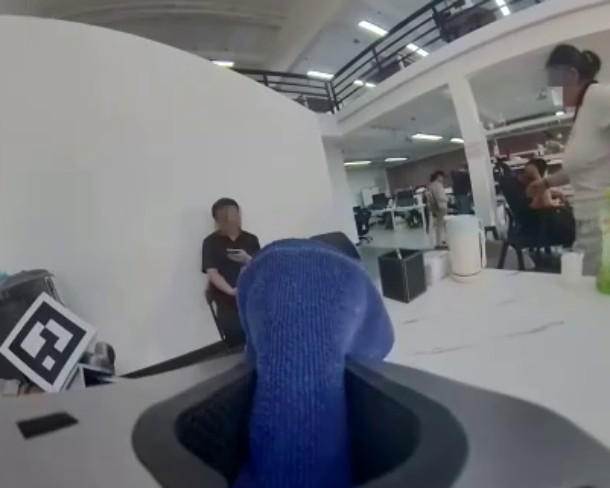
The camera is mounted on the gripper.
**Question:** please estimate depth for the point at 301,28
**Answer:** 4.20m

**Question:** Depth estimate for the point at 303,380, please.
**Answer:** 0.09m

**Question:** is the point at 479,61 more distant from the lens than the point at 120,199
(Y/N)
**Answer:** Y

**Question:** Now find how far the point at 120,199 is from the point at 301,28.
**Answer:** 5.71m

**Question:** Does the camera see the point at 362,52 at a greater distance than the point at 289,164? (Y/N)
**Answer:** Y

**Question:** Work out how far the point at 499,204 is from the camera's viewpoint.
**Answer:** 2.46m

